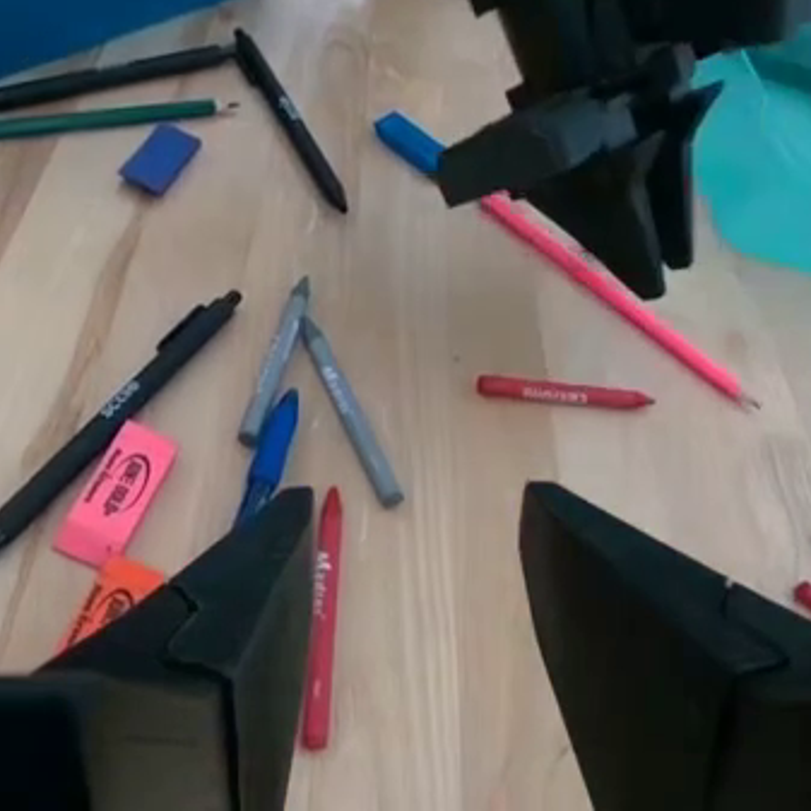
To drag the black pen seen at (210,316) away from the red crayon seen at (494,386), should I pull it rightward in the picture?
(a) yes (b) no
b

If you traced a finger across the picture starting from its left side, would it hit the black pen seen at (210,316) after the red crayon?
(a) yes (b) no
b

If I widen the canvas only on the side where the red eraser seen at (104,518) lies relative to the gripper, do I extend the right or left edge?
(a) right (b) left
b

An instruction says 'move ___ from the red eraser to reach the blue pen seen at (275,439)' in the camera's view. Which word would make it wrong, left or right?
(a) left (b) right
a

